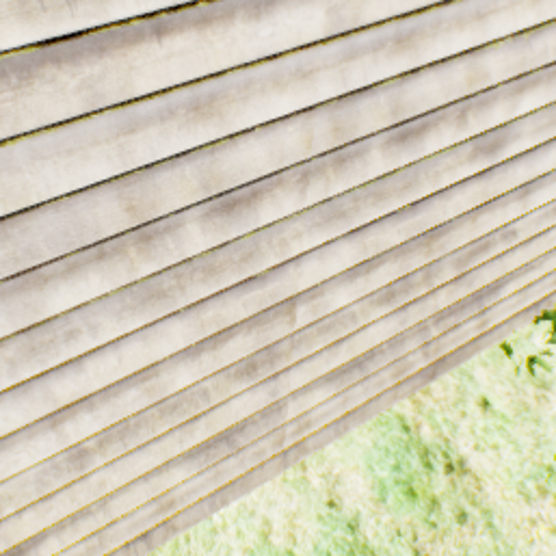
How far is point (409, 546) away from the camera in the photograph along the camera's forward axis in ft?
12.3

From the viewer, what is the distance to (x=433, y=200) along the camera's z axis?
10.4ft

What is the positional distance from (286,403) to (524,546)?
1413mm

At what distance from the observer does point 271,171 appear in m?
2.40

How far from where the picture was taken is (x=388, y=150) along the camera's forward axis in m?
2.74

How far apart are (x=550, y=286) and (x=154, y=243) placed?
324cm

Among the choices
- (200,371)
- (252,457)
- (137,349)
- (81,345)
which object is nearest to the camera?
(81,345)

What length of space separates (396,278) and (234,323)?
96 centimetres

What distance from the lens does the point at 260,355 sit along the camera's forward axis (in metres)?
3.10

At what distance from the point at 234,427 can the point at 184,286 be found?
3.56 feet

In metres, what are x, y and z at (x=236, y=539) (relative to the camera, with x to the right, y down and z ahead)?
(-0.24, 1.32, 3.69)

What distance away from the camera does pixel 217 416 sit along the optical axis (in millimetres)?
3190

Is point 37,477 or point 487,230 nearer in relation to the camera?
point 37,477

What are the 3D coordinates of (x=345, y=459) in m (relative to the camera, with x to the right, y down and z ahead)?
(0.34, 0.99, 4.06)

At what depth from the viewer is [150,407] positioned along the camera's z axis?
2830 mm

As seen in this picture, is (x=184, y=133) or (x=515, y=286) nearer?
(x=184, y=133)

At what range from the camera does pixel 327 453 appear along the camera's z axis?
161 inches

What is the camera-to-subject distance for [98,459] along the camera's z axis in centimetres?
283

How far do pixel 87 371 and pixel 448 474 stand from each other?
7.76 ft

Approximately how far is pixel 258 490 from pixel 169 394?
1268mm

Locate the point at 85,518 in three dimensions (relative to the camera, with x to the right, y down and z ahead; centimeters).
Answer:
(-85, 103, 304)

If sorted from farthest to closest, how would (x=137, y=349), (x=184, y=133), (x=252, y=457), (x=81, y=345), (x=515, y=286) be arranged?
1. (x=515, y=286)
2. (x=252, y=457)
3. (x=137, y=349)
4. (x=81, y=345)
5. (x=184, y=133)

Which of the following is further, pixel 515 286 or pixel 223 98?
pixel 515 286
